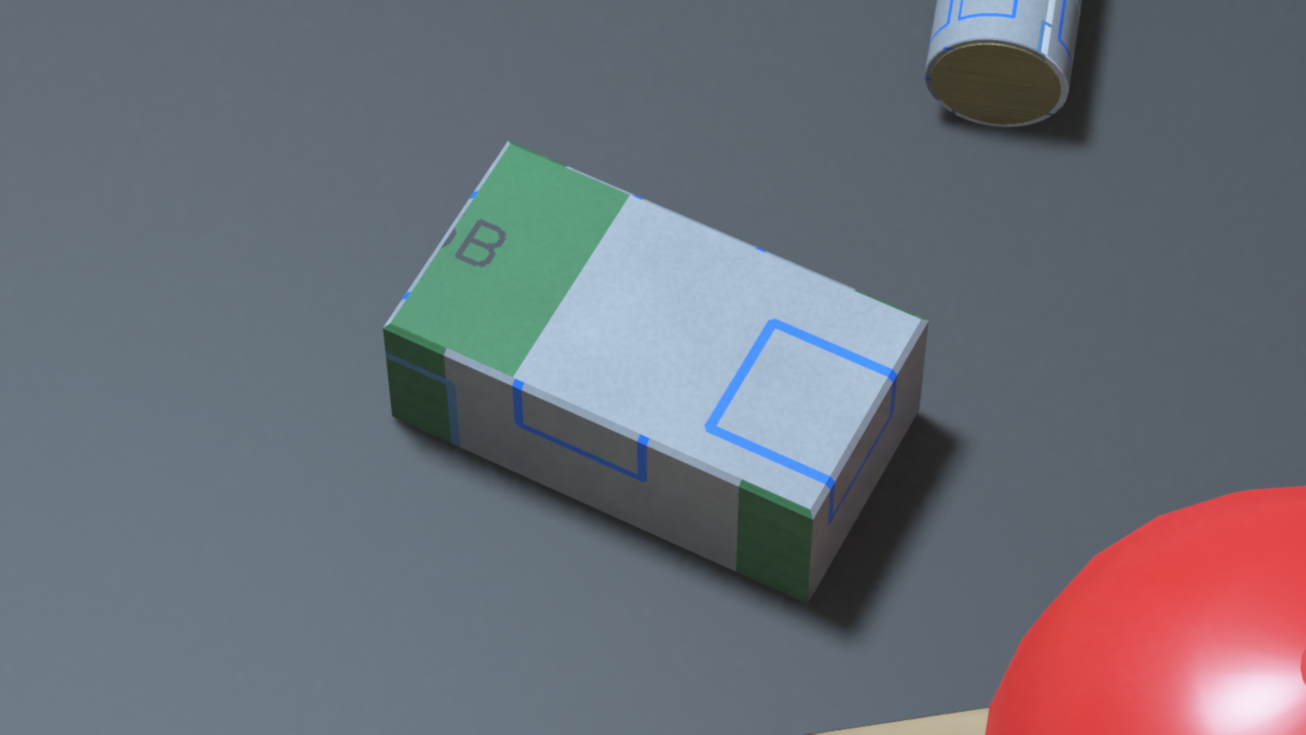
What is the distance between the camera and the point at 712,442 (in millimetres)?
534

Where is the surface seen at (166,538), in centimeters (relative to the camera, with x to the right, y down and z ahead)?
(-6.7, 2.4, 55.4)

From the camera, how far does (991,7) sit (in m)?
0.58

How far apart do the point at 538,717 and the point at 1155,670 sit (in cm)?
10.6

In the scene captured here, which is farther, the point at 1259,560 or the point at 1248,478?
the point at 1248,478

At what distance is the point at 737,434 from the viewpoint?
53.5 centimetres

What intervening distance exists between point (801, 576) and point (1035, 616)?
33 millimetres

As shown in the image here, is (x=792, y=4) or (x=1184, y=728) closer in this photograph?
(x=1184, y=728)

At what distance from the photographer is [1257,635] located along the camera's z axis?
0.46 meters

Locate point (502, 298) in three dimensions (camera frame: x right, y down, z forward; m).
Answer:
(-0.020, -0.009, 0.547)

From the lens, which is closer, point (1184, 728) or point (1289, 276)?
point (1184, 728)

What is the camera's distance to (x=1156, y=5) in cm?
60.5

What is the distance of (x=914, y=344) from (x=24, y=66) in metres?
0.15

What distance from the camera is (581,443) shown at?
543mm

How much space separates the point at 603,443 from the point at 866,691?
49 mm

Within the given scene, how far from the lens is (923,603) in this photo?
0.55 meters

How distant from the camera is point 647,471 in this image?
540 mm
